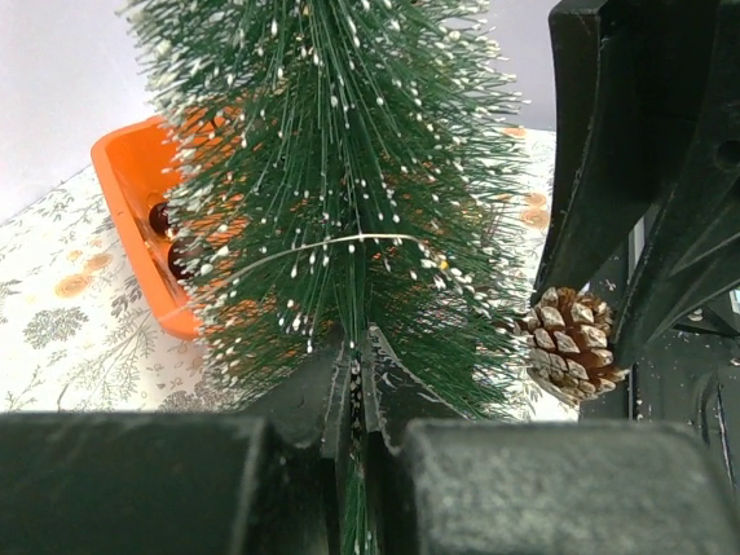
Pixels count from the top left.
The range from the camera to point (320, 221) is 12.4 cm.
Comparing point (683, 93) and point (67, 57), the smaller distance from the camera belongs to point (683, 93).
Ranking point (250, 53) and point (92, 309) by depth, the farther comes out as point (92, 309).
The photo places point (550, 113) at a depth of 77.9 cm.
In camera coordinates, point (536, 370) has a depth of 19.2 cm.
